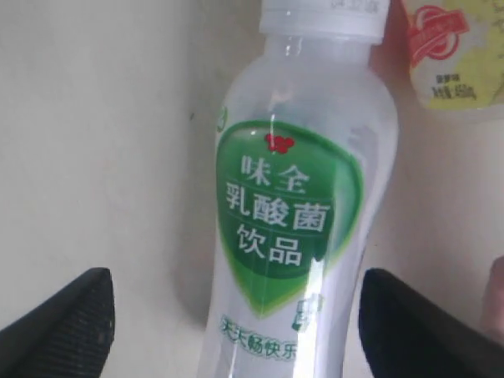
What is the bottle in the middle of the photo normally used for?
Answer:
Holding a drink
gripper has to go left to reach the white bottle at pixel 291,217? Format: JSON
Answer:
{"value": false}
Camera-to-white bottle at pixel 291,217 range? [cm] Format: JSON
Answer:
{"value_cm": 12.9}
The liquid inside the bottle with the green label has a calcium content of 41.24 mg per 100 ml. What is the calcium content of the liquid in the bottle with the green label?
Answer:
41.24 mg per 100 ml
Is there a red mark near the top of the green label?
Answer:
Yes, there is a small red mark near the top of the green label.
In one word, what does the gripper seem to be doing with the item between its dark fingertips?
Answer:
Grasping
